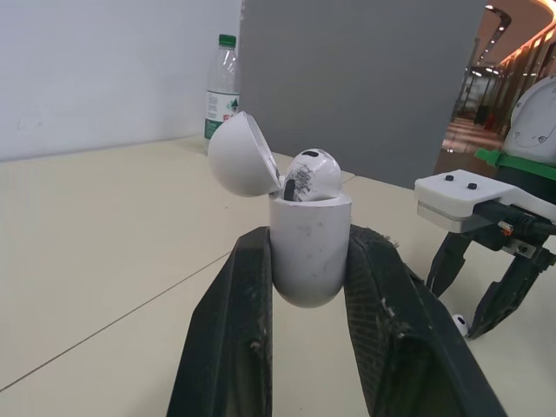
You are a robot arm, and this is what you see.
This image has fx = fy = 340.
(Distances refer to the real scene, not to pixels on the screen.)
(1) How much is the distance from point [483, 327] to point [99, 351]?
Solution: 26.0 cm
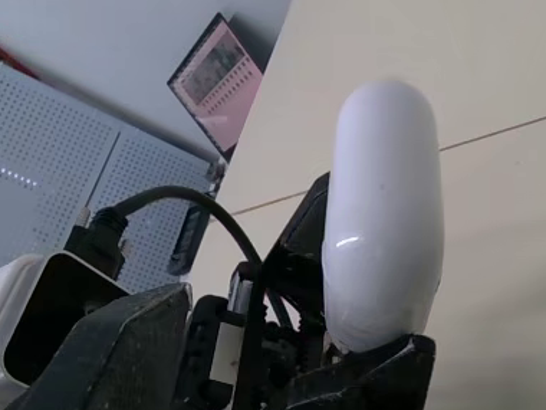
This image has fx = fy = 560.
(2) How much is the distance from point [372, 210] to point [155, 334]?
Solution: 4.2 cm
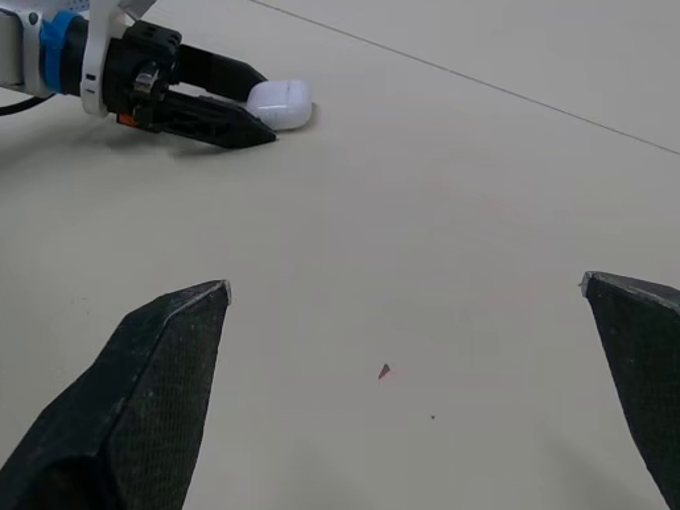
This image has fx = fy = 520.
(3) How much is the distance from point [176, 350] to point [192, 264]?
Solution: 18.0 cm
